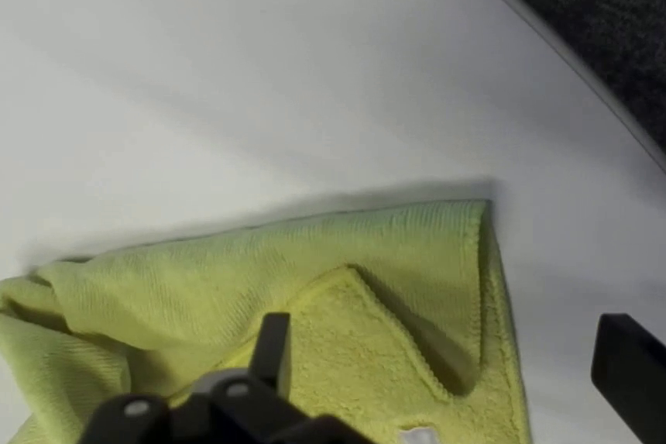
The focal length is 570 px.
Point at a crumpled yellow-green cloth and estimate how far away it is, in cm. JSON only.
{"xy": [204, 288], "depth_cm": 23.6}
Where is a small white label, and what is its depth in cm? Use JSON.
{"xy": [420, 443], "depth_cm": 26.4}
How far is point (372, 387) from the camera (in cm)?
24.5
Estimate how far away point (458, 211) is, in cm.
19.8
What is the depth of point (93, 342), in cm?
25.6
